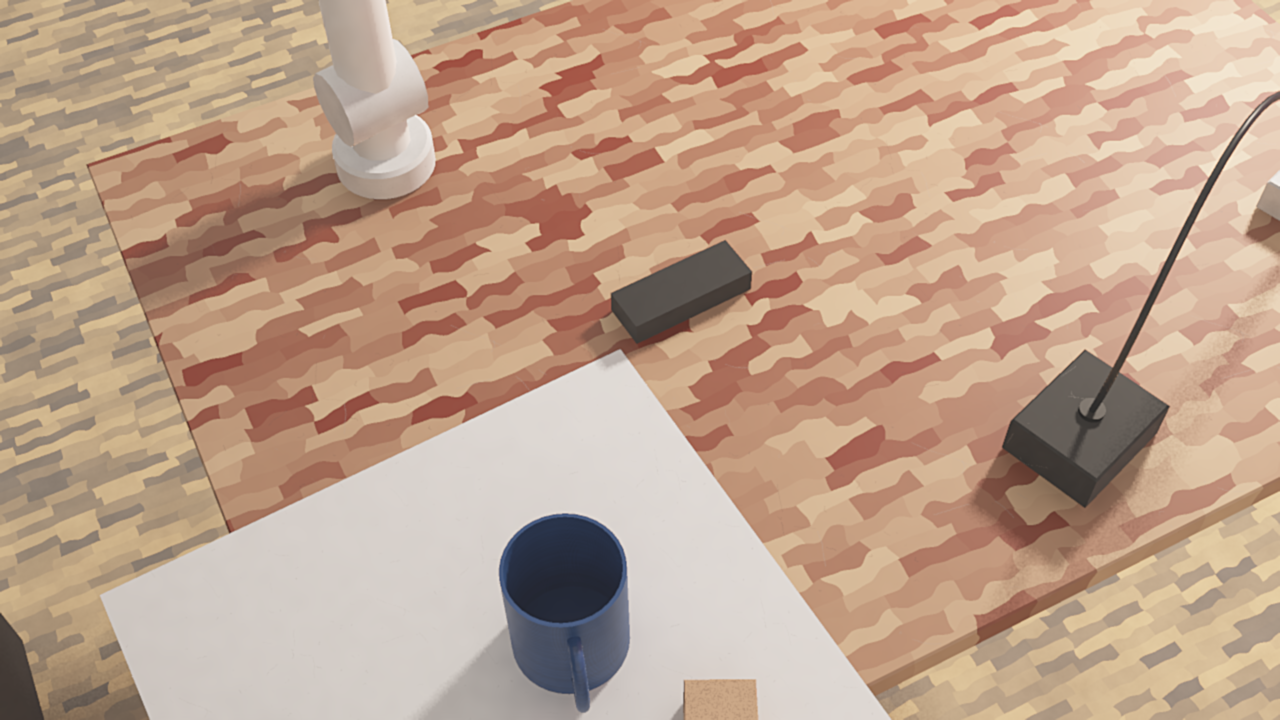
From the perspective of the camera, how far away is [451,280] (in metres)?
1.324

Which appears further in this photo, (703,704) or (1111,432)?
(1111,432)

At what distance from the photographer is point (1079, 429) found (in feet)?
3.823

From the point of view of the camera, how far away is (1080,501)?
3.831 ft

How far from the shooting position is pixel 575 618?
1.114 meters

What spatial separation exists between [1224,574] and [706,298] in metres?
1.072

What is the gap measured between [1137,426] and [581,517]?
46.1 cm

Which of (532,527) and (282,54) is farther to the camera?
(282,54)

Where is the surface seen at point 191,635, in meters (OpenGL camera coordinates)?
(-0.343, -0.211, -1.114)

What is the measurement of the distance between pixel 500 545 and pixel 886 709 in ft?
2.903

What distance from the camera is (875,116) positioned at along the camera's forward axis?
1444mm

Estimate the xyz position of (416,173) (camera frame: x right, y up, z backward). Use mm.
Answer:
(-211, 176, -1374)

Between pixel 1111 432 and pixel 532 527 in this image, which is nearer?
pixel 532 527

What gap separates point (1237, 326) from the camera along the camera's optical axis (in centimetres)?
128.0

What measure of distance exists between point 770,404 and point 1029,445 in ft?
0.706

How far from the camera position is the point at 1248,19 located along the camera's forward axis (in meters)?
1.524

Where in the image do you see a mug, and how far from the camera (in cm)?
[566, 589], 112.9 cm

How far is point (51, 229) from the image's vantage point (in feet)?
7.840
